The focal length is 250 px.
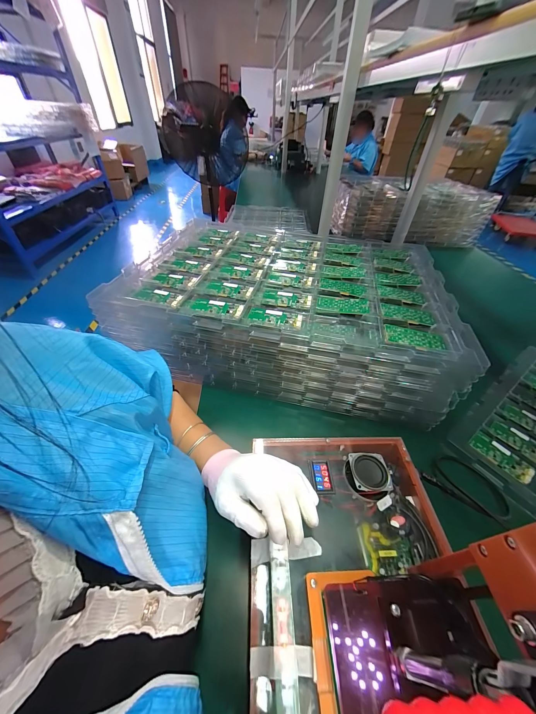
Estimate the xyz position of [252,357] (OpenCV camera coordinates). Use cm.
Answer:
(-2.8, 0.1, 46.0)

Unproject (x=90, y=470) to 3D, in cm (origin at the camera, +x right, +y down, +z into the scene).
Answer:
(-12.5, 8.0, 17.7)

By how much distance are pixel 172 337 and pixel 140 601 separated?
36.8 cm

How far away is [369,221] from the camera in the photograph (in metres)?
1.14

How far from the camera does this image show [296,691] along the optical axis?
20.3 centimetres

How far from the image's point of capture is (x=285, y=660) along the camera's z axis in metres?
0.21

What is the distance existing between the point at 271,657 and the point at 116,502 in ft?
0.65

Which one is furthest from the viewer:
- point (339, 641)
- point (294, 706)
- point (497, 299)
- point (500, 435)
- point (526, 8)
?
point (497, 299)

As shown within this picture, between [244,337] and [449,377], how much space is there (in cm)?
32.6

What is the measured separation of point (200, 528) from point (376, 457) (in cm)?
25.5

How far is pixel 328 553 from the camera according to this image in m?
0.29

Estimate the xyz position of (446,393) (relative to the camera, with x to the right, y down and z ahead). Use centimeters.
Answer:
(29.2, 6.0, 41.2)

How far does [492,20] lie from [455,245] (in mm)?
1064

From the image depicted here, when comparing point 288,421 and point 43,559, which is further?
point 288,421

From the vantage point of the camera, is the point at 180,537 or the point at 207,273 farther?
the point at 207,273

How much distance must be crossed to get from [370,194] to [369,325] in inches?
37.37

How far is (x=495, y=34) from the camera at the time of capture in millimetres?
323

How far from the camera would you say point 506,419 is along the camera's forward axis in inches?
20.37

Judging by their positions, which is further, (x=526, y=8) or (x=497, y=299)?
(x=497, y=299)

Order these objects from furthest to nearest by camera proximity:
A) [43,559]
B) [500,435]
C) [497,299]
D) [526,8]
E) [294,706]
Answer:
[497,299] > [500,435] > [526,8] > [294,706] > [43,559]

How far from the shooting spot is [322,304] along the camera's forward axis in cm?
47.8

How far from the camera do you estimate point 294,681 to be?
0.672ft

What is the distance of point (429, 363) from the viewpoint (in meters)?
0.38
